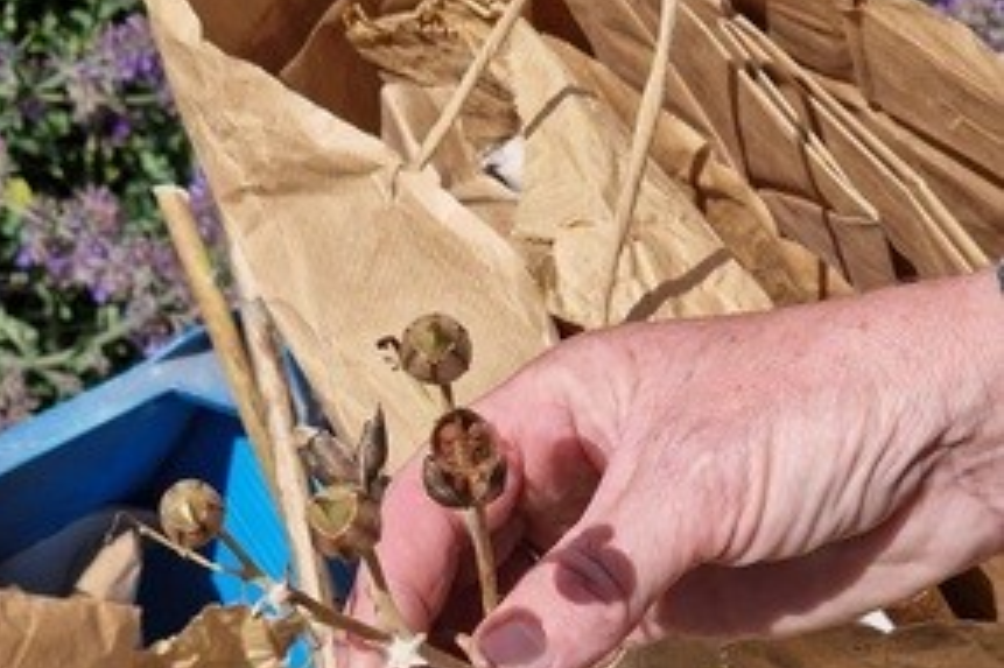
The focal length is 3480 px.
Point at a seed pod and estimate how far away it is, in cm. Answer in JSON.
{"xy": [463, 459], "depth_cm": 83.3}
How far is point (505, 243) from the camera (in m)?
1.056
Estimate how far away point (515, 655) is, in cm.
90.4
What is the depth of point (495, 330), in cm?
107.4
